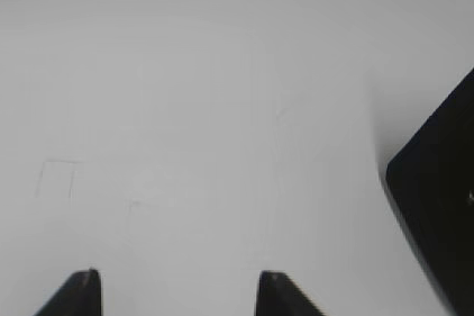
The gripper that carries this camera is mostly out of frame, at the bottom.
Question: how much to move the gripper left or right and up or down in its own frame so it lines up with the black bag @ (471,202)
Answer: Right by 16.4 centimetres, then down by 5.7 centimetres

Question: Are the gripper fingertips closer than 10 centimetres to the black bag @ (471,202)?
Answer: No

